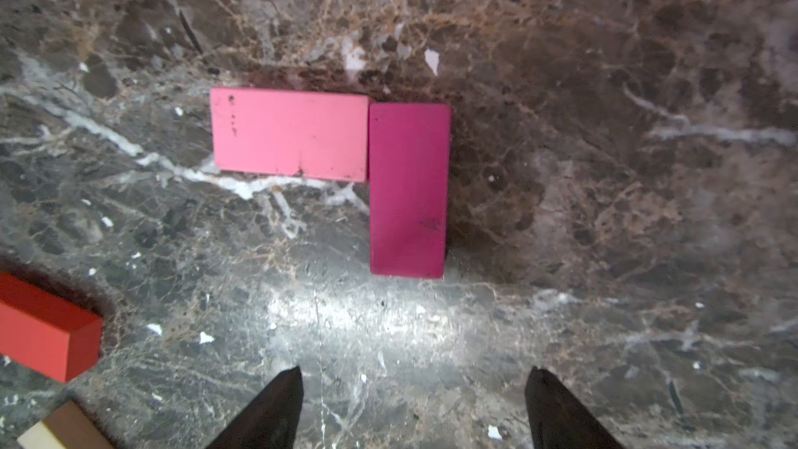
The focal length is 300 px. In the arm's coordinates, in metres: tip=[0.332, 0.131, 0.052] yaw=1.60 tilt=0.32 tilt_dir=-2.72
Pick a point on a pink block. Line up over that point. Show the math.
Pink block: pixel (289, 133)
Where the gripper would land: (424, 318)
Gap right in the image ~ -0.049 m
Gap up in the image ~ 0.074 m
Image right, in the arm's axes = (cos(yaw), sin(yaw)) = (cos(1.60), sin(1.60)) = (-0.029, 1.000)
Image up, in the arm's axes = (-sin(yaw), cos(yaw)) = (-1.000, -0.029)
Move = gap right * image right + gap up * image up = -0.049 * (-0.029, 1.000) + 0.074 * (-1.000, -0.029) = (-0.073, -0.051) m
Goal = tip + move = (0.332, 0.131) + (-0.073, -0.051) = (0.259, 0.080) m
Length of the move = sqrt((-0.073)**2 + (-0.051)**2) = 0.089 m
Lined up already (within 0.02 m)? 0.089 >= 0.02, so no
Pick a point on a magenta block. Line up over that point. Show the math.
Magenta block: pixel (408, 189)
Where the gripper would land: (424, 318)
Gap right in the image ~ -0.005 m
Gap up in the image ~ 0.056 m
Image right, in the arm's axes = (cos(yaw), sin(yaw)) = (cos(1.60), sin(1.60)) = (-0.029, 1.000)
Image up, in the arm's axes = (-sin(yaw), cos(yaw)) = (-1.000, -0.029)
Move = gap right * image right + gap up * image up = -0.005 * (-0.029, 1.000) + 0.056 * (-1.000, -0.029) = (-0.056, -0.007) m
Goal = tip + move = (0.332, 0.131) + (-0.056, -0.007) = (0.276, 0.124) m
Length of the move = sqrt((-0.056)**2 + (-0.007)**2) = 0.056 m
Lined up already (within 0.02 m)? 0.056 >= 0.02, so no
